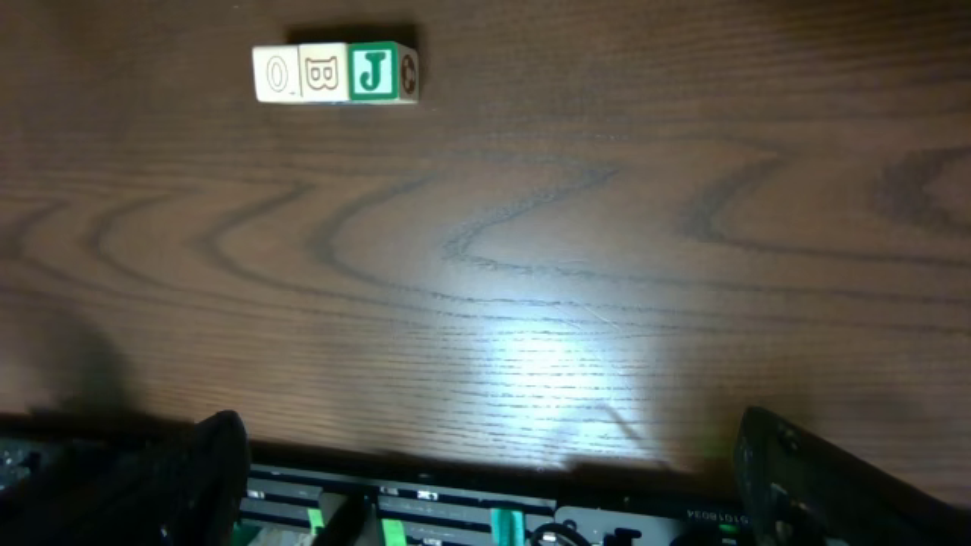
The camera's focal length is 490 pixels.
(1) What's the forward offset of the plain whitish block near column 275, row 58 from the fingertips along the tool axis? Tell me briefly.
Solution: Looks like 230 millimetres.
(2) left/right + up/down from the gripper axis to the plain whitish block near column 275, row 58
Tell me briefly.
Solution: You'd move 118 millimetres to the left and 66 millimetres up.
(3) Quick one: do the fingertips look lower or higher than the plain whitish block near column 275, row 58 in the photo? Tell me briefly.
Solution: In the photo, the fingertips appear lower than the plain whitish block near column 275, row 58.
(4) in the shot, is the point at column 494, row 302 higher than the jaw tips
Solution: Yes.
